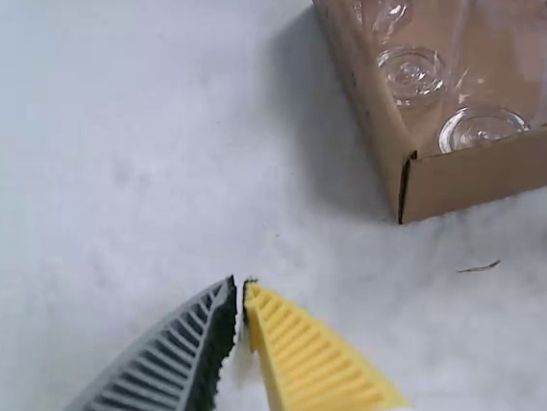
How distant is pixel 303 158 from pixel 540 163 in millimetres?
95

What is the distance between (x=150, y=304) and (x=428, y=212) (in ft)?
0.400

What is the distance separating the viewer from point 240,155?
0.700ft

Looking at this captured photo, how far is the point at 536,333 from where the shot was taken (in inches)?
6.05

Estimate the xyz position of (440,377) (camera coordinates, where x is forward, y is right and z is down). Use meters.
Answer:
(0.153, 0.058, 0.060)

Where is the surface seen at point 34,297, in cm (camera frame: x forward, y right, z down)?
(19.8, -11.1, 4.3)

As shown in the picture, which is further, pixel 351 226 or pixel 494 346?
pixel 351 226

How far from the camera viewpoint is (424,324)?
162 millimetres

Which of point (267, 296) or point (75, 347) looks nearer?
point (267, 296)

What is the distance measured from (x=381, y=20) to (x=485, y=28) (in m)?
0.051

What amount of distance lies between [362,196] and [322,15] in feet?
0.331

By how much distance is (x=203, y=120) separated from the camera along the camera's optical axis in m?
0.228

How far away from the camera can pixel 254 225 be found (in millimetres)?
194

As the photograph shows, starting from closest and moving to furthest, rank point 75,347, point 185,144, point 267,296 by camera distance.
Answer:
point 267,296 < point 75,347 < point 185,144

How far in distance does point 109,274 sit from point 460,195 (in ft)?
0.502

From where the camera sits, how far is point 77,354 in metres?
0.182

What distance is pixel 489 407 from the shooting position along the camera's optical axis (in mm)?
146

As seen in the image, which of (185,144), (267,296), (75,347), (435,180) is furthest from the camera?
(185,144)

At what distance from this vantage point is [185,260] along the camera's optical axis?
193 mm

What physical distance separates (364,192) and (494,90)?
77 mm

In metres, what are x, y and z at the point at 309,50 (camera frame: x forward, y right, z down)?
(0.237, 0.019, -0.084)

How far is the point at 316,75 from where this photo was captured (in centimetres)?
22.8
